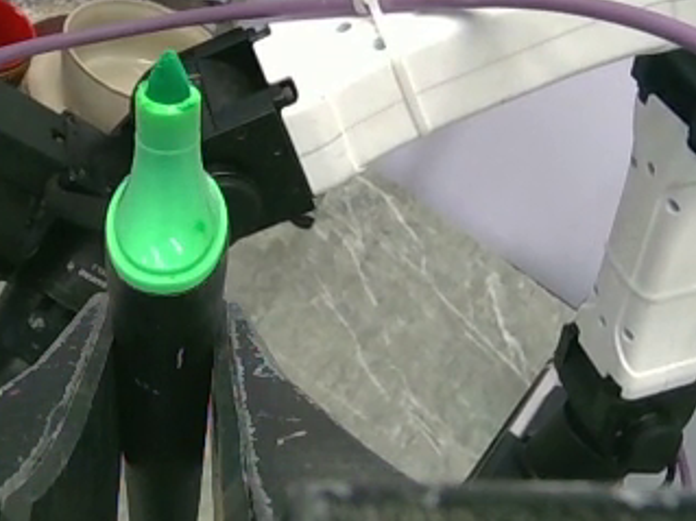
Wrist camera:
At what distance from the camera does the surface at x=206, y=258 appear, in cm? Roughly 11.3 centimetres
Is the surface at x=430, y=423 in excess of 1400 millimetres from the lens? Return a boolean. False
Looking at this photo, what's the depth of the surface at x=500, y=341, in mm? Roughly 781 millimetres
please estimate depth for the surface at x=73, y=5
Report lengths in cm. Roughly 78.8 centimetres
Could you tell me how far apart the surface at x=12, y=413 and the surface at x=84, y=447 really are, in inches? Roughly 0.4 inches
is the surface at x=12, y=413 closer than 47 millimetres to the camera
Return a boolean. False
